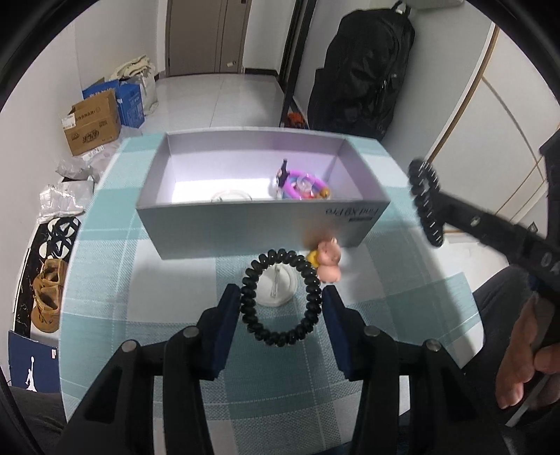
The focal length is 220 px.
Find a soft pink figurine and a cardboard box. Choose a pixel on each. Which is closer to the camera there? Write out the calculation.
Soft pink figurine: pixel (329, 251), depth ≈ 16.7 cm
Cardboard box: pixel (129, 95), depth ≈ 74.5 cm
Comparison: 16.7 < 74.5
Closer: soft pink figurine
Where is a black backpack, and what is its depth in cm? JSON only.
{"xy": [354, 92], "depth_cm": 39.4}
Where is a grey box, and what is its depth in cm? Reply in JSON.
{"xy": [183, 223], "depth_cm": 12.9}
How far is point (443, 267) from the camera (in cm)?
20.5
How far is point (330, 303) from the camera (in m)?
0.100
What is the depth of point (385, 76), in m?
0.330
